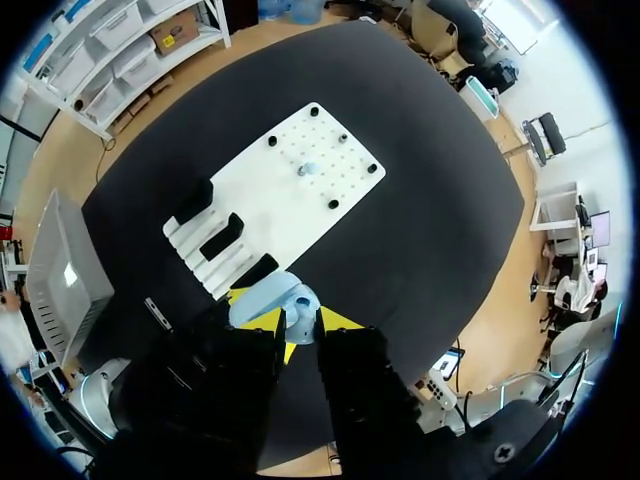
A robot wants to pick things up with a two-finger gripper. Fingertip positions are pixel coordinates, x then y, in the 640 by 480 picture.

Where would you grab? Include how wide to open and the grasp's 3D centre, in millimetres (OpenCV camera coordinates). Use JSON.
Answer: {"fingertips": [[215, 226], [237, 251]], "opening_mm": 43, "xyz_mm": [-102, 7, 249]}

